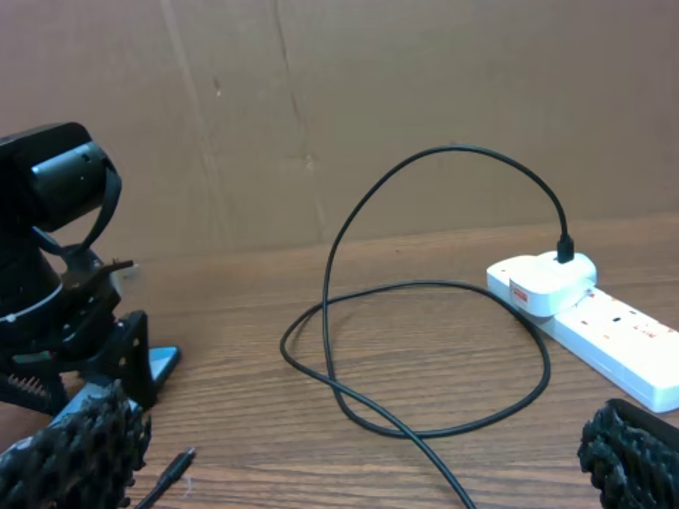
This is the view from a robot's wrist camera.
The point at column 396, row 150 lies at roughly 58.5 centimeters from the camera.
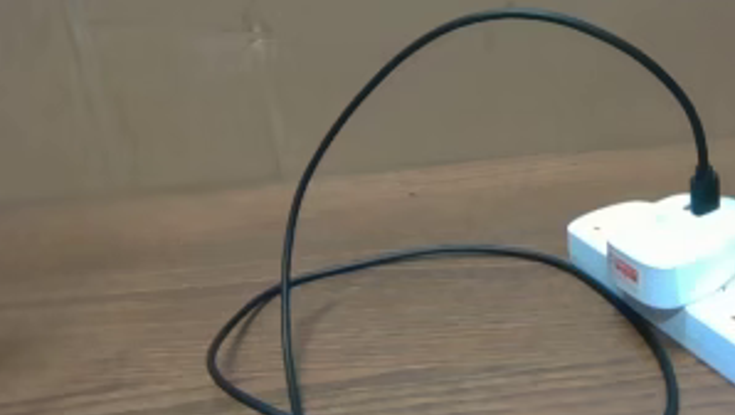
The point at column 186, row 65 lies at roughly 62.8 centimeters from the camera.
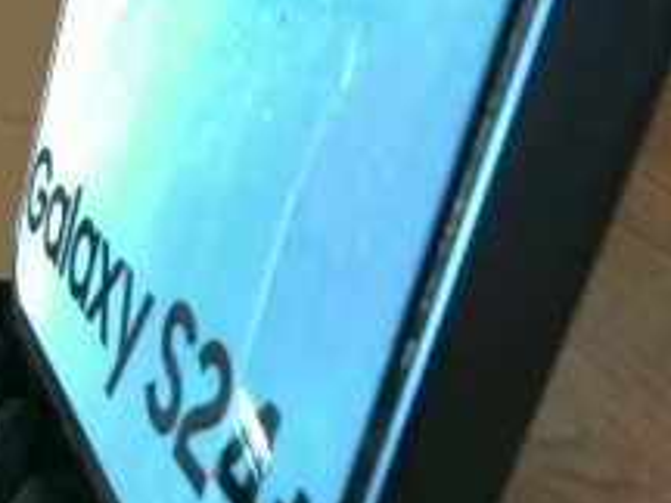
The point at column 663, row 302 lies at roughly 40.3 centimeters from the camera.
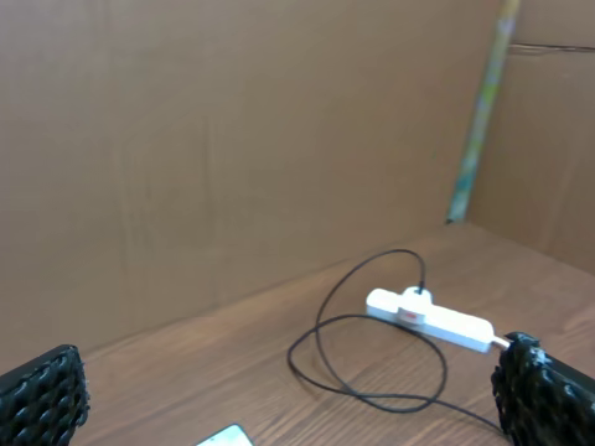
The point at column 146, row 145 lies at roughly 55.8 centimeters from the camera.
